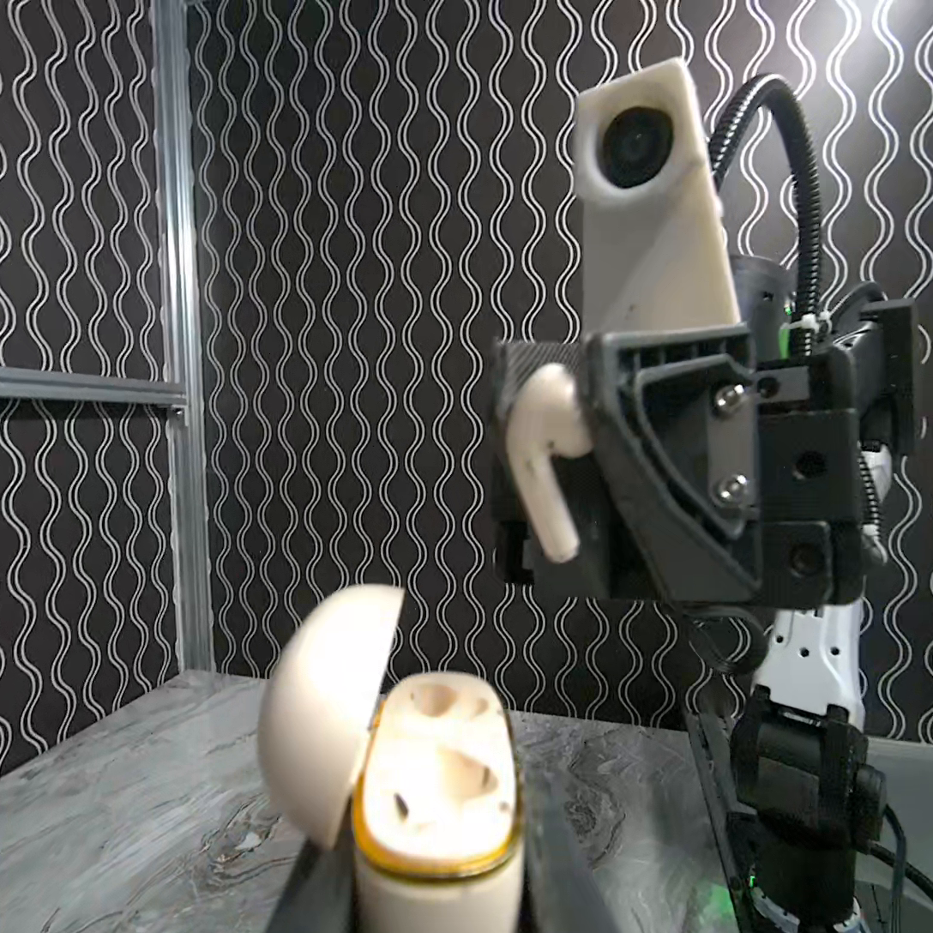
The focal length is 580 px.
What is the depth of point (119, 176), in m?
0.791
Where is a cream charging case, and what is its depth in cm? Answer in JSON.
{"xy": [440, 801], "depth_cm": 6.9}
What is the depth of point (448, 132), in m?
0.739
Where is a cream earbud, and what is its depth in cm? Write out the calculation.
Location: (544, 453)
Opposite edges: (532, 374), (571, 558)
Apparent span = √((571 − 532)² + (558 − 374)²) = 188 px
Physical span ≈ 3.2 cm
Distance from the camera = focal length × physical span ÷ apparent span = 580 × 3.2 ÷ 188 = 9.9 cm
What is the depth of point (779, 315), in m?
0.230
